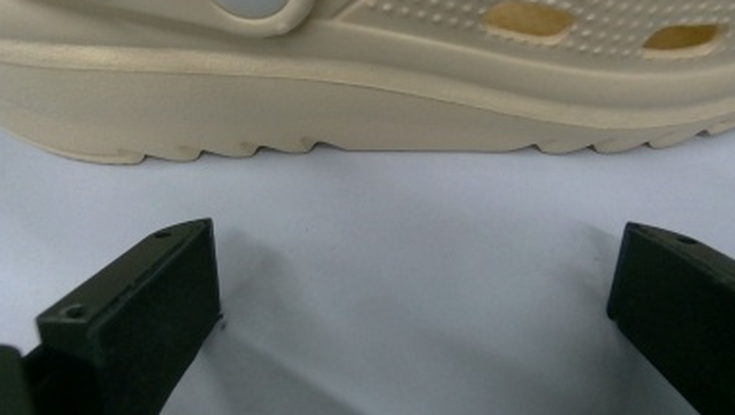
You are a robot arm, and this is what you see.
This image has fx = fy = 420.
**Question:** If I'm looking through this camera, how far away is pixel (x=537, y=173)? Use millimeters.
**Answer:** Close to 118 mm.

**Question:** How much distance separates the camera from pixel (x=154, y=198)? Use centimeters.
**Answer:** Around 11.8 cm.

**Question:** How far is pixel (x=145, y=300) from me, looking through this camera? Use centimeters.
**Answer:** Somewhere near 6.3 cm.

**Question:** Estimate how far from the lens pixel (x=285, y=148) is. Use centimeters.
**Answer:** Roughly 11.8 cm.

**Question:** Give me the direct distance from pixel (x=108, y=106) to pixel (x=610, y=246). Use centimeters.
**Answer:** ~13.1 cm

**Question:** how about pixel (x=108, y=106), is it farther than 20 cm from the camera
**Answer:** No

